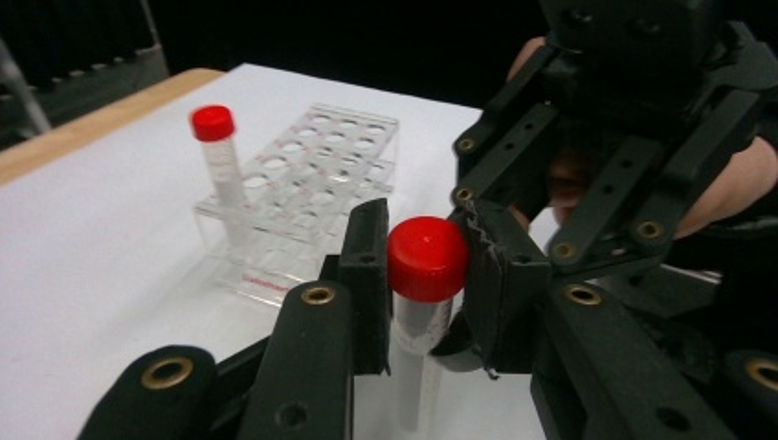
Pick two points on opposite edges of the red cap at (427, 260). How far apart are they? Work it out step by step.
True size ≈ 2.2 cm
Edge pixels: (427, 217), (427, 301)
Size in the image = 301 − 217 = 84 px
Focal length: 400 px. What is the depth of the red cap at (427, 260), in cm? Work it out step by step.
Depth = focal length × true size / size in the image = 400 × 2.2 / 84 = 10.5 cm
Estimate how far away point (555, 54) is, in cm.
15.3
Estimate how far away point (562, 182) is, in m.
0.17
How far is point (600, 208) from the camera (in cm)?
11.6
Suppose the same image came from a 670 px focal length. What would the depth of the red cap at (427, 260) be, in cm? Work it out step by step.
Depth = focal length × true size / size in the image = 670 × 2.2 / 84 = 17.5 cm
